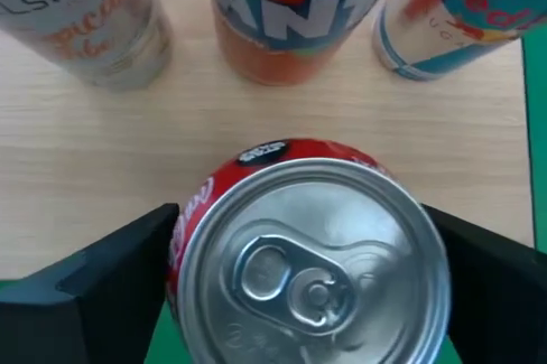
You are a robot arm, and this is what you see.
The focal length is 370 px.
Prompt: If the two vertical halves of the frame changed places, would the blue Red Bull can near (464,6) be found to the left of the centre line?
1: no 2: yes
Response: 2

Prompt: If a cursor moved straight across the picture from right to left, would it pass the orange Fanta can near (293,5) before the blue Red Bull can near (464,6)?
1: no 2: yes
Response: 1

